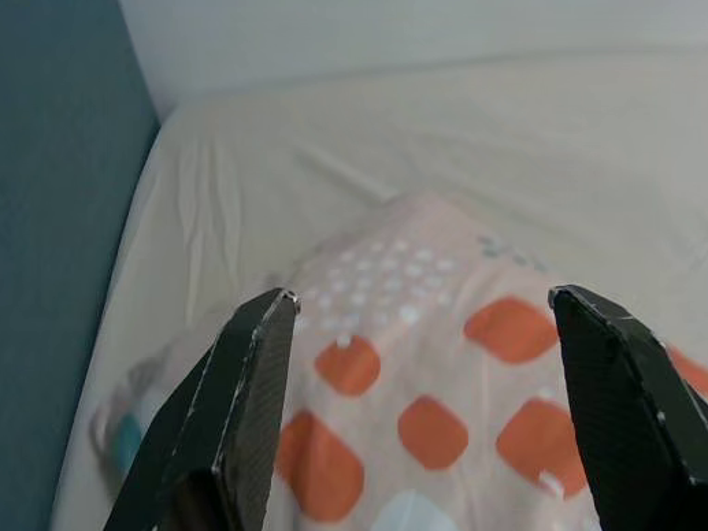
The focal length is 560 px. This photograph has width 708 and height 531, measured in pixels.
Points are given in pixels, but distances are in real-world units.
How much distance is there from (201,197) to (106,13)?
0.894ft

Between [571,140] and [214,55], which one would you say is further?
[214,55]

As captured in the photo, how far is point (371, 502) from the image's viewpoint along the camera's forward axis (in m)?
0.337

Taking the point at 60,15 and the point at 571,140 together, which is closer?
the point at 60,15

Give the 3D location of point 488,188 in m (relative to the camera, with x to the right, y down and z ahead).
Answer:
(0.178, -0.104, 0.735)

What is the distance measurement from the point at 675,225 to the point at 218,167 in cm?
60.8

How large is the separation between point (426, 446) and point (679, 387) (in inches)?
11.51

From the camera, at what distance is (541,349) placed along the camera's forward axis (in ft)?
1.296

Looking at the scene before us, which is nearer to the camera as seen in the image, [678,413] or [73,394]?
[678,413]

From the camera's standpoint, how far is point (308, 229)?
28.43 inches

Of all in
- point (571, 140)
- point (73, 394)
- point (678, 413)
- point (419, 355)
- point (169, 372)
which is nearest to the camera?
point (678, 413)

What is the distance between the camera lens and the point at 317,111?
0.884 metres

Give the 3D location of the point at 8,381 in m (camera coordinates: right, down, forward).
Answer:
(-0.270, 0.090, 0.459)

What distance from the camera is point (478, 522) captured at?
1.032ft

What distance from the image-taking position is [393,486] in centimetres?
34.0

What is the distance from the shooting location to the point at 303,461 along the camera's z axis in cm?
36.4

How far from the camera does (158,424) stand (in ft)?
0.253

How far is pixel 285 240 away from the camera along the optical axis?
0.711 meters

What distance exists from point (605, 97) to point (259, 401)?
912mm

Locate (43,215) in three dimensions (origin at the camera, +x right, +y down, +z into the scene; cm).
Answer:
(-28.8, -4.7, 53.5)

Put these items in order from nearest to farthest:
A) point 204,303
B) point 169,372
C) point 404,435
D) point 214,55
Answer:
1. point 404,435
2. point 169,372
3. point 204,303
4. point 214,55

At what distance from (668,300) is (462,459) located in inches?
13.94

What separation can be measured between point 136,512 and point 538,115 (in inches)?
33.84
